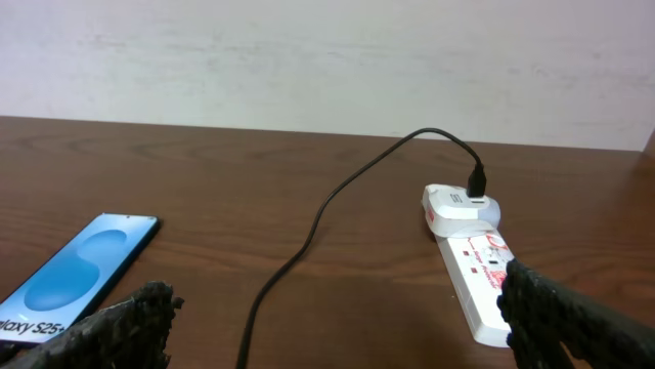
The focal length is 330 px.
Q: how far r the fingers from the phone
Give it in cm.
A: About 29.1 cm
Q: Which way should the end effector shift to line up with the white adapter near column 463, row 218, left or right?
A: Right
Q: Estimate the camera's range to the white adapter. Give it in cm.
A: About 32.0 cm
